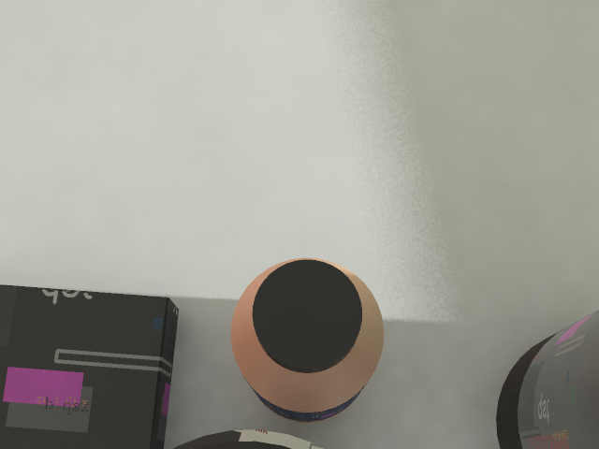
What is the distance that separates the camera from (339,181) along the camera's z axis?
1.318 feet

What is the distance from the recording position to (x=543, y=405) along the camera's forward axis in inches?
11.86

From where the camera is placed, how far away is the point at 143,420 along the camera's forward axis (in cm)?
34.8

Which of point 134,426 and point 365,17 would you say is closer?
point 134,426

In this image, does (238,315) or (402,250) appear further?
(402,250)

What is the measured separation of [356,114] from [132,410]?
0.507 feet

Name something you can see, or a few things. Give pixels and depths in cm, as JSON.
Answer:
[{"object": "bottle", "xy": [307, 338], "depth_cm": 25.9}]

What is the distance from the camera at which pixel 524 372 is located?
34.6 centimetres

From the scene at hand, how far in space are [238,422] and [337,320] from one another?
0.133 m

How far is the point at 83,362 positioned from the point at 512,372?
0.164m

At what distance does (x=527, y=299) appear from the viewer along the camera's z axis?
389mm

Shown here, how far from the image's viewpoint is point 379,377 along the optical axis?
381mm

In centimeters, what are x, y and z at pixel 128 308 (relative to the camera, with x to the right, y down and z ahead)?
(-6.4, 3.1, 35.8)

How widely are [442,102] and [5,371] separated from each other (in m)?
0.208

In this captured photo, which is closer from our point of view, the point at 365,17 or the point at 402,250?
the point at 402,250

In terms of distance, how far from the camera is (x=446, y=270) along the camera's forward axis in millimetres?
392

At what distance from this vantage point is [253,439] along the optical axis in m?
0.250

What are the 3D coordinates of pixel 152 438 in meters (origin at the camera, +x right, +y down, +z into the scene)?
(-0.053, 0.077, 0.347)
